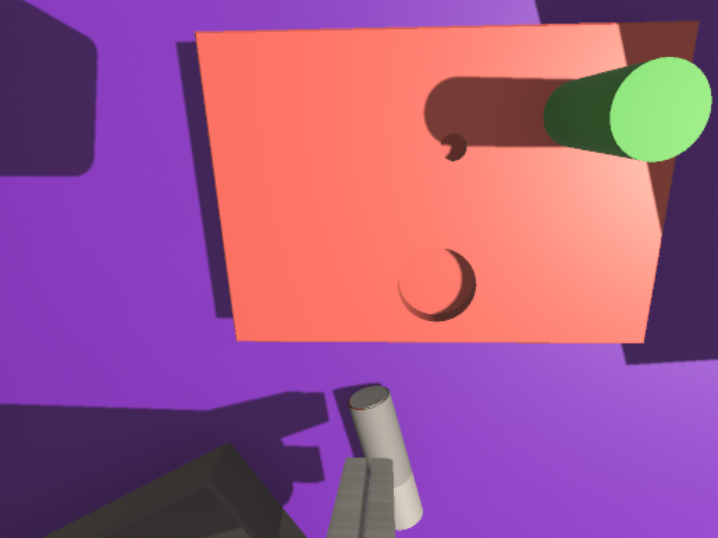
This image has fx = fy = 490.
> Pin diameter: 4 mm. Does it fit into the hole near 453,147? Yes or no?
Yes
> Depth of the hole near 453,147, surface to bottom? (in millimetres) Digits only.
6
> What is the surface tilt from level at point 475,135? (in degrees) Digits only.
0
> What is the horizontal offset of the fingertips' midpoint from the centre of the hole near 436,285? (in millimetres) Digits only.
52
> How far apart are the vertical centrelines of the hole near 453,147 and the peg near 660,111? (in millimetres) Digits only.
30
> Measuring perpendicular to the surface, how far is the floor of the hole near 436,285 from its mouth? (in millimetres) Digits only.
6
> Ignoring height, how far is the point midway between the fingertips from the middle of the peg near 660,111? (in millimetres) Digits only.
105
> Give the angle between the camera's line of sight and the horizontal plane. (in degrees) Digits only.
72
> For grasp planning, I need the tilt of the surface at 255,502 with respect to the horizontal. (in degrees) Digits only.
90
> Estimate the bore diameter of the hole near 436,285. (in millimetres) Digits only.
21
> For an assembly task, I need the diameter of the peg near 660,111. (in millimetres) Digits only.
15
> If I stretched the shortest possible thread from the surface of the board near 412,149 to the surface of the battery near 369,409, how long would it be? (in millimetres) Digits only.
24
